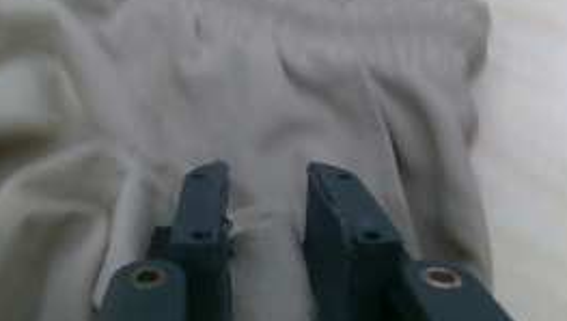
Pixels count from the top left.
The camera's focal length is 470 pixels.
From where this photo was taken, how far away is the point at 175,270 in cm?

~7.0 centimetres

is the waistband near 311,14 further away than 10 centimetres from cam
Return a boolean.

True

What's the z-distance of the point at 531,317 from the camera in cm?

~14.5 centimetres

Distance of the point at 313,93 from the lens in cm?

~18.2 centimetres

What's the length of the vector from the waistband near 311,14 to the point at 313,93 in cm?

~4.1 centimetres

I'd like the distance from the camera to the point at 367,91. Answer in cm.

~17.7 centimetres

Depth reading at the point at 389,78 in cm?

~18.1 centimetres

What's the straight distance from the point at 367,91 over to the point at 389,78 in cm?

~1.0 centimetres

